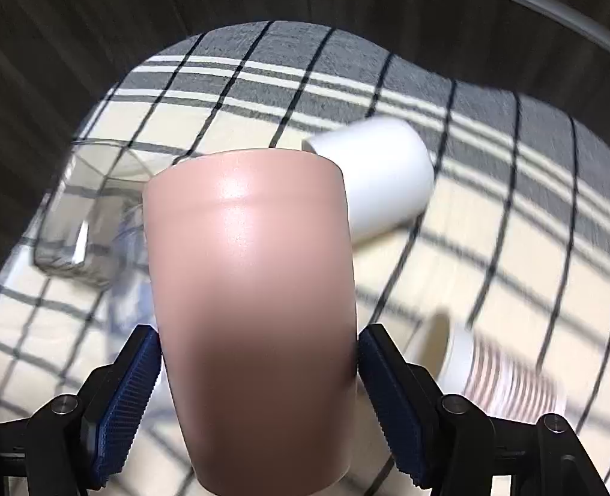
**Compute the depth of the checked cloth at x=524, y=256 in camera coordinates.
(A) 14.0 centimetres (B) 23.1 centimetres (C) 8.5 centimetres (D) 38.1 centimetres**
(B)

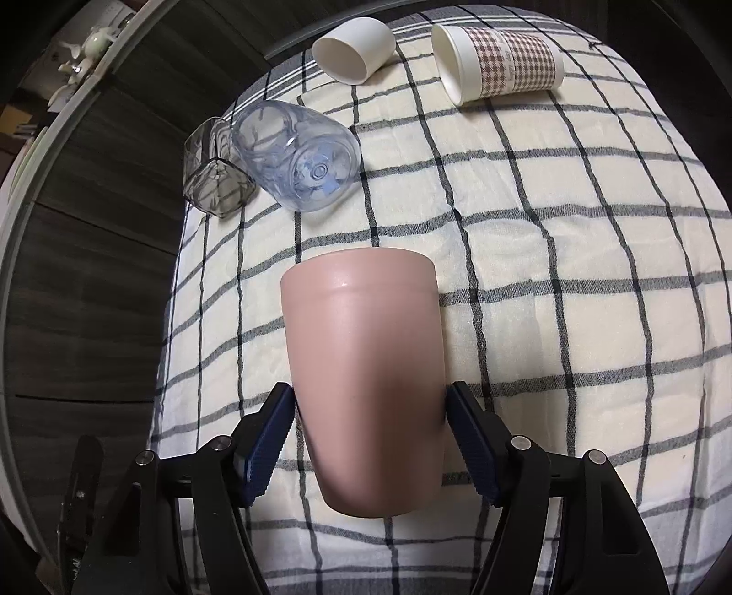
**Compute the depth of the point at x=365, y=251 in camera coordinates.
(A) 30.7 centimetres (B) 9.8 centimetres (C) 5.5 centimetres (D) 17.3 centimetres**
(B)

